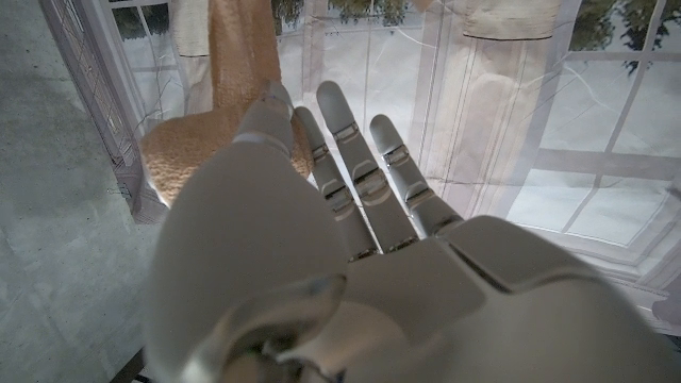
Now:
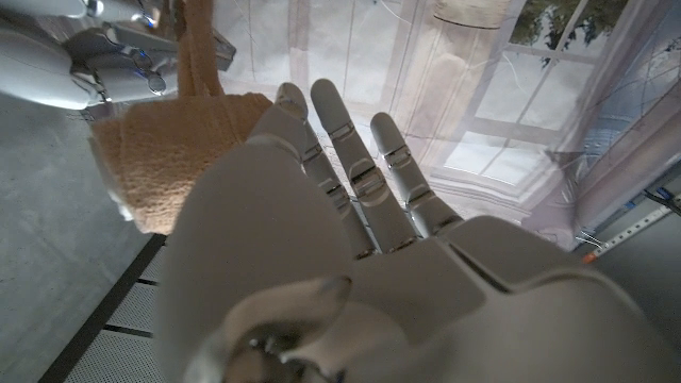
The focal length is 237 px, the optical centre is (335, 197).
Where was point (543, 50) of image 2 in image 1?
[623, 53]
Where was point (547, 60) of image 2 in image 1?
[633, 63]
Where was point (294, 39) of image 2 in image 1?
[307, 84]
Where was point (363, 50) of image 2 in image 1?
[383, 85]
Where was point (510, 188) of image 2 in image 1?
[619, 252]
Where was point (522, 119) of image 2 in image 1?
[616, 146]
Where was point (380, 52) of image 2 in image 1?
[403, 84]
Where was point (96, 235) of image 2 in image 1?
[105, 316]
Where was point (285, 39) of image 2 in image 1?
[299, 86]
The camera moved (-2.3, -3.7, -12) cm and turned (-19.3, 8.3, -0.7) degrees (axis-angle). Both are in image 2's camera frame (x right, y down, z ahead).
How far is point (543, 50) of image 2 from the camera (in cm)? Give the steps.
Same point in image 1: (623, 53)
Lens distortion: small, but non-square pixels can throw off triangulation
Depth by eye ≈ 40.3 cm
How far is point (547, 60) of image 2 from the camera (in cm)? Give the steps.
Same point in image 1: (633, 63)
Lens distortion: small, but non-square pixels can throw off triangulation
Depth by eye ≈ 40.9 cm
